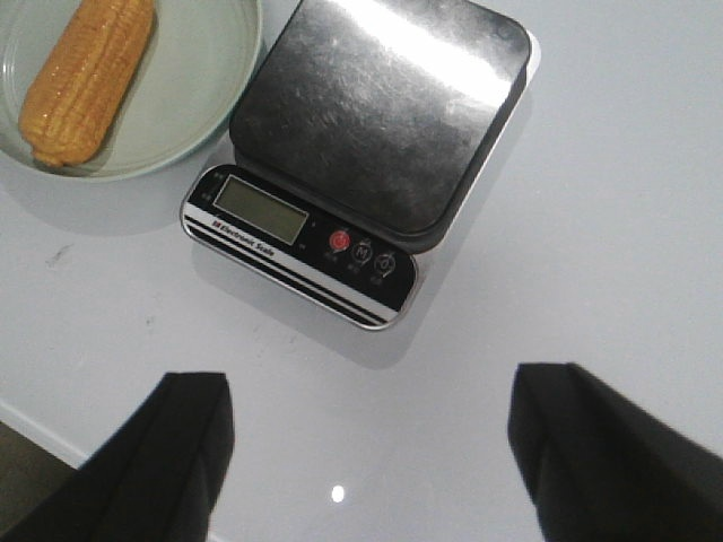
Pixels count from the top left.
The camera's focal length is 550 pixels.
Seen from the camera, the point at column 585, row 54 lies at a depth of 0.363 meters.
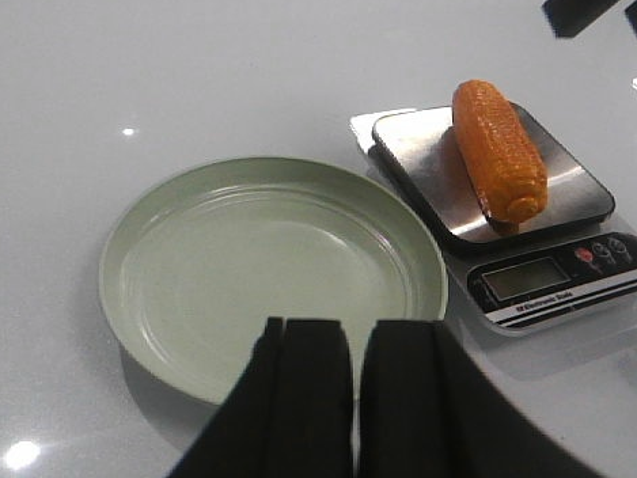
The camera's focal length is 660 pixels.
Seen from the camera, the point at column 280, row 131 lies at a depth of 0.535 meters.
